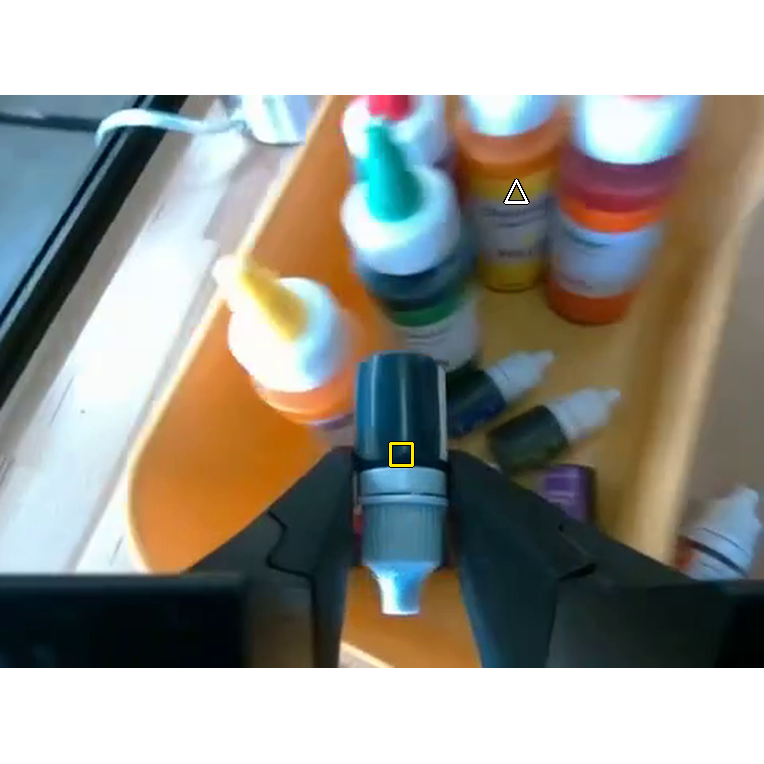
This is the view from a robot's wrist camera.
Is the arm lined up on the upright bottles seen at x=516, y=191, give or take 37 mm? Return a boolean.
false
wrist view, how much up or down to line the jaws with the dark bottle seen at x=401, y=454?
A correction of 10 mm up.
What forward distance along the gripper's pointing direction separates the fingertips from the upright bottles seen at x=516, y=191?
Close to 86 mm.
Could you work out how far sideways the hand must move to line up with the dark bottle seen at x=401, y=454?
My estimate is 2 mm left.
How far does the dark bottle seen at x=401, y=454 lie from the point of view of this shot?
Depth: 97 mm.
